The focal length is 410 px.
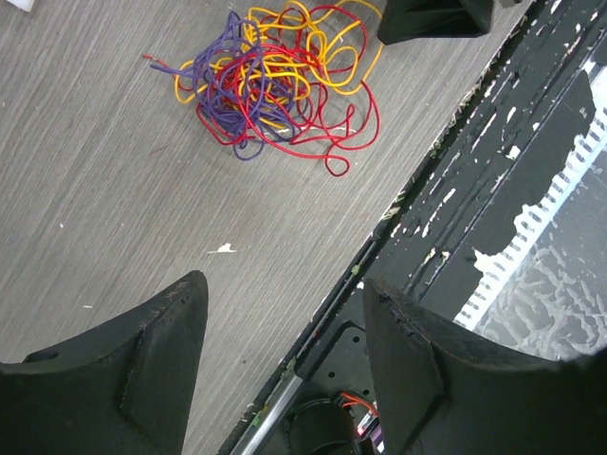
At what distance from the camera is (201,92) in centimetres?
30.8

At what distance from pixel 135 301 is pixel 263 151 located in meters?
0.164

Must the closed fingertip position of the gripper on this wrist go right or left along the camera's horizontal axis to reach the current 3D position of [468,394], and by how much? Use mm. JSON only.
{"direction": "right", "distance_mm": 32}

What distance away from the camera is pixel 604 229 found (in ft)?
1.311

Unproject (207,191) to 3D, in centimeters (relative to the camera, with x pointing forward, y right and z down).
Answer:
(32.7, -7.7, -2.9)

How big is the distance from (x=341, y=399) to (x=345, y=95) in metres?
0.268

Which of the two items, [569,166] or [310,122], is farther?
[569,166]

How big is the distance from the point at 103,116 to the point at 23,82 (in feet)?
0.190

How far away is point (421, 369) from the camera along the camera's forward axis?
8.1cm

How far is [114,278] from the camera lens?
32.8cm

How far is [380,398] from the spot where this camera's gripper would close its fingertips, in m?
0.053

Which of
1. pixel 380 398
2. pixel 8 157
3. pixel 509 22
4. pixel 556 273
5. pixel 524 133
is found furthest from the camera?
pixel 556 273

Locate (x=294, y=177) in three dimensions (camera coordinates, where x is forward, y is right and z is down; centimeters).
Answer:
(33.8, -0.8, -4.1)

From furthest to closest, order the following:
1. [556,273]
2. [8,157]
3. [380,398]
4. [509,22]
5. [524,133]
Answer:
[556,273], [524,133], [509,22], [8,157], [380,398]

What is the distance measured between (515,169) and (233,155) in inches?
9.75

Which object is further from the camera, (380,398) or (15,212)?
(15,212)

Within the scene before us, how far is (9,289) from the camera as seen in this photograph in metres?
0.314

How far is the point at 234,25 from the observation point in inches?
11.82

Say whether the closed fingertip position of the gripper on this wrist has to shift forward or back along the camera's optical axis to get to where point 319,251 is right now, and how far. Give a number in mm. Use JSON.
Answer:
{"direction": "forward", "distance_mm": 207}

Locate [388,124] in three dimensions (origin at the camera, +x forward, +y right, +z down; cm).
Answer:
(34.2, 7.0, -8.5)

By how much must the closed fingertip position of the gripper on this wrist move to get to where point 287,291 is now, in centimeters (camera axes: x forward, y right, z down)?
(21.0, -0.6, 3.7)

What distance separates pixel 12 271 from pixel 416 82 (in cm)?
35.7

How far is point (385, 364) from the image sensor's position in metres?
0.109

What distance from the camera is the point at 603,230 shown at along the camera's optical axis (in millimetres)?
400

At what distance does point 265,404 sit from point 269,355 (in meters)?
0.050

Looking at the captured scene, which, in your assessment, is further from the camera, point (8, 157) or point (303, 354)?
point (303, 354)

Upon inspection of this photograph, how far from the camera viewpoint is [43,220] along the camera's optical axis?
308 mm
